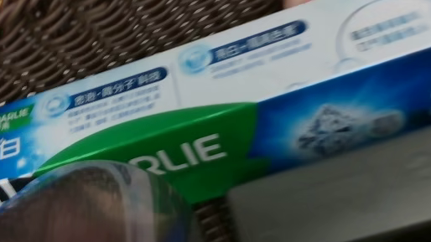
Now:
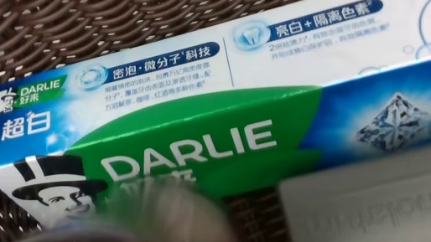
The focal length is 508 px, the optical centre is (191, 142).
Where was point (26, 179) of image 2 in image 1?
[1, 200]
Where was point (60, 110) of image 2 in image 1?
[29, 135]
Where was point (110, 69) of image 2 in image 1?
[72, 96]
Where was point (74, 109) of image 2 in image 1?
[40, 134]
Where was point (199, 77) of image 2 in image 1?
[150, 99]
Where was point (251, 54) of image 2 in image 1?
[195, 76]
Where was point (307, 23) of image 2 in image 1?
[242, 46]
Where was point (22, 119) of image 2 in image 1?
out of view
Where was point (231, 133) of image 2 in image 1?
[182, 148]
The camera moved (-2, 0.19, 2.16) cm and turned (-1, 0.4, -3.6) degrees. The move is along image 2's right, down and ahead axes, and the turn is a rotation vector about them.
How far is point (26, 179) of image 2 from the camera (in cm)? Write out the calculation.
Same point in image 1: (1, 200)
Lens distortion: small
Corrected for the turn = (1, 200) rotated by (1, -0.4, 3.6) degrees = (-6, 179)
Disparity in x = -6 - 26 = -32 px
Pixels from centre = -6 - 191 = -197 px
Depth = (focal length * move right - pixels from centre * move ahead) / disparity = (508 * (-2) - (-197) * 2.16) / (-32) = (-1016 - (-425.52)) / (-32) = -590.48 / (-32) = 18.5 cm
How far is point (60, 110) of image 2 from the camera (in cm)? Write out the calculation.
Same point in image 1: (29, 135)
Lens distortion: small
Corrected for the turn = (29, 135) rotated by (1, -0.4, 3.6) degrees = (26, 116)
Disparity in x = 26 - 60 = -34 px
Pixels from centre = 26 - 191 = -165 px
Depth = (focal length * move right - pixels from centre * move ahead) / disparity = (508 * (-2) - (-165) * 2.16) / (-34) = (-1016 - (-356.4)) / (-34) = -659.6 / (-34) = 19.4 cm
